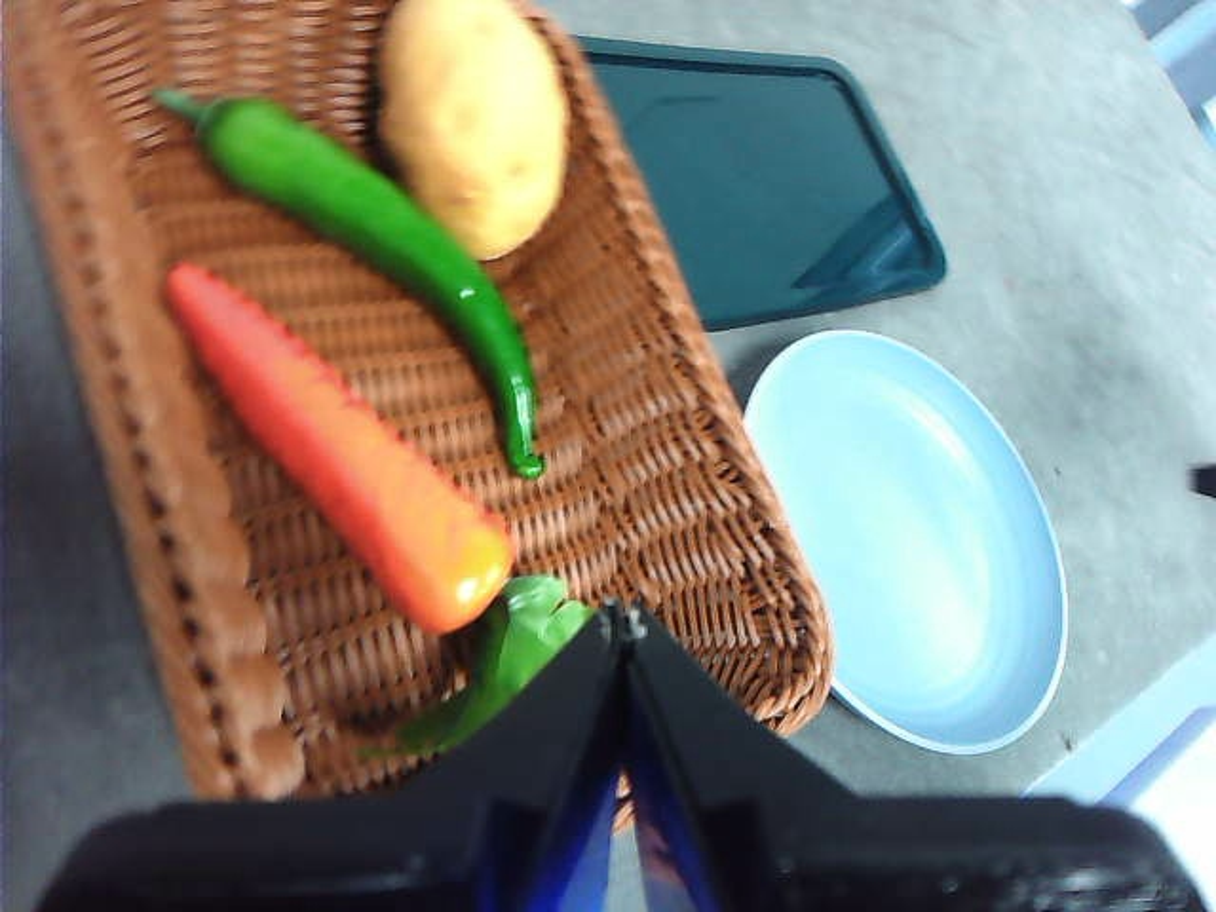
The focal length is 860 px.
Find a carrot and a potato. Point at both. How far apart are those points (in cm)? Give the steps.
Carrot: at (322, 447), depth ≈ 25.4 cm
Potato: at (475, 114), depth ≈ 29.1 cm
Difference across the image ≈ 11.9 cm
Depth difference = 29.1 − 25.4 = 3.7 cm
Straight-line distance = √(difference across the image² + depth difference²) = √(11.9² + 3.7²) = 12.5 cm
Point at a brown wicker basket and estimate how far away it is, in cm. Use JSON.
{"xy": [133, 436], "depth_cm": 21.0}
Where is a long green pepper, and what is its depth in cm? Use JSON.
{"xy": [388, 228], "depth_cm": 29.1}
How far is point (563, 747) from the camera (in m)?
0.088
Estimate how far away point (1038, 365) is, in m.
0.529
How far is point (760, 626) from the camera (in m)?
0.294
